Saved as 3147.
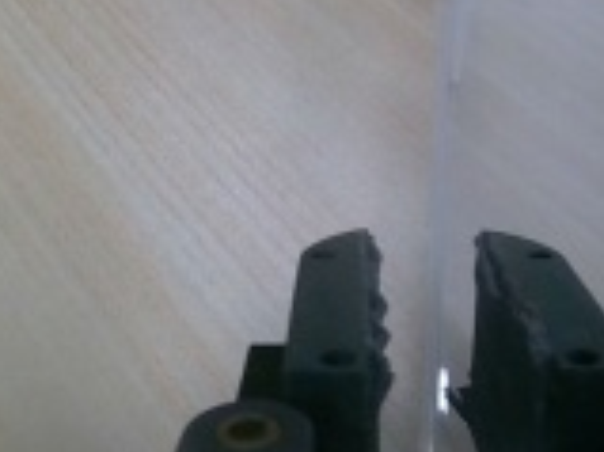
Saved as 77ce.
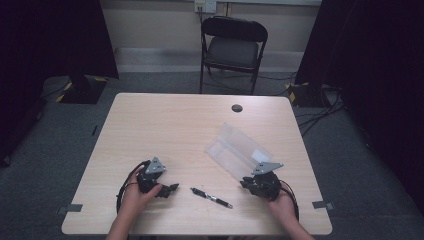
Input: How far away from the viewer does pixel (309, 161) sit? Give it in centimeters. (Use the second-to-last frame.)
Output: 13.5 centimeters
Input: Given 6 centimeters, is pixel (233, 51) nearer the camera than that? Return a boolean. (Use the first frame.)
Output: false
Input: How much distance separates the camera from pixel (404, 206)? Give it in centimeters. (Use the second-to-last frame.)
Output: 13.0 centimeters
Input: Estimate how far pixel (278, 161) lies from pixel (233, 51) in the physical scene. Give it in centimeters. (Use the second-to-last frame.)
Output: 2.5 centimeters
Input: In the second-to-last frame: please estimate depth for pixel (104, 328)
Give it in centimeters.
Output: 12.4 centimeters
